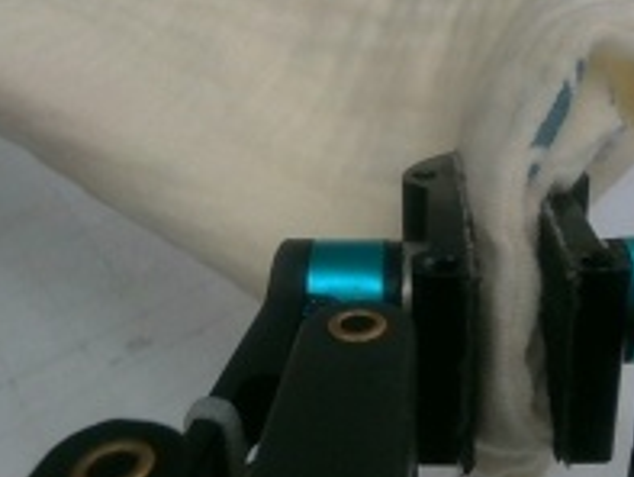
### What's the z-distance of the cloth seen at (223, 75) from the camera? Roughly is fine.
6 inches.

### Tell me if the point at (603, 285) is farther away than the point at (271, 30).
No.

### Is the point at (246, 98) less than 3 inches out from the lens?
No.

